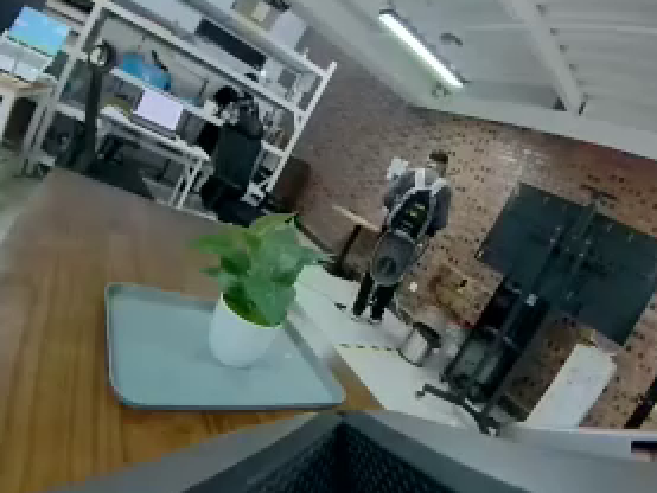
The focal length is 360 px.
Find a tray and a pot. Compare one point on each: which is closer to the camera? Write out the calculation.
Tray: at (164, 368), depth ≈ 40.2 cm
Pot: at (238, 342), depth ≈ 46.1 cm
Compare the depths: 40.2 < 46.1
Closer: tray
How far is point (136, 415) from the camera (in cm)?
31.1
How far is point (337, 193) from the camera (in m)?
5.362
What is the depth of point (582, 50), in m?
2.480
